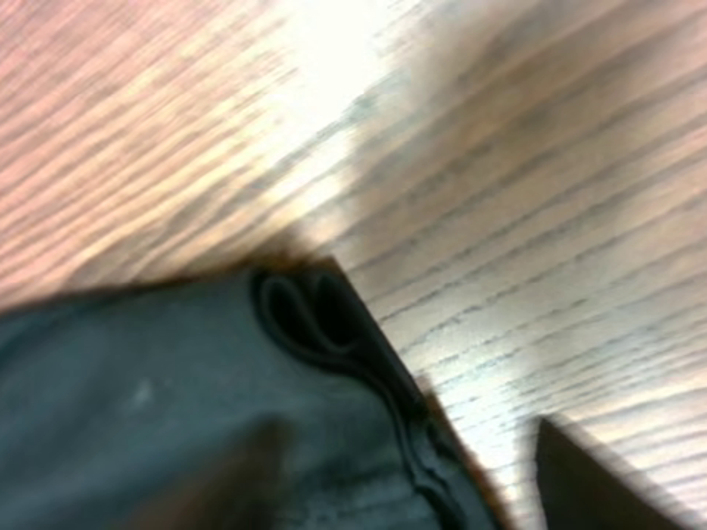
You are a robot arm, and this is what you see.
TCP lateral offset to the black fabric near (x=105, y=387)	Left by 108 millimeters.
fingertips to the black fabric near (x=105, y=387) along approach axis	62 millimeters.
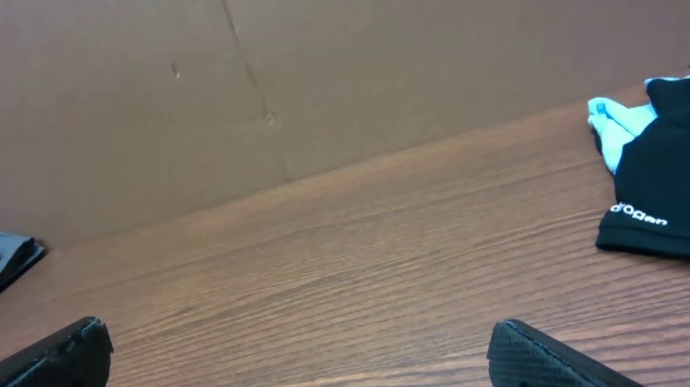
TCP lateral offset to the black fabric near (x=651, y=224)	Right by 261 millimeters.
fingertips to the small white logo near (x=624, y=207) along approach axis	211 millimeters.
